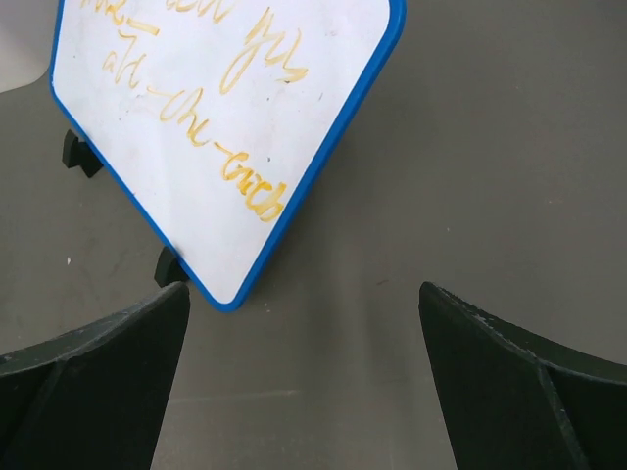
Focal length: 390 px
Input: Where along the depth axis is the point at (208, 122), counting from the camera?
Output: Maybe 23.6 centimetres.
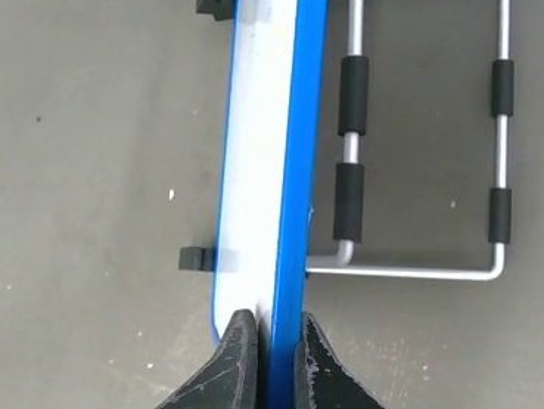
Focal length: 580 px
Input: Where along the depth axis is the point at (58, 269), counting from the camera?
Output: Maybe 39.0 centimetres.
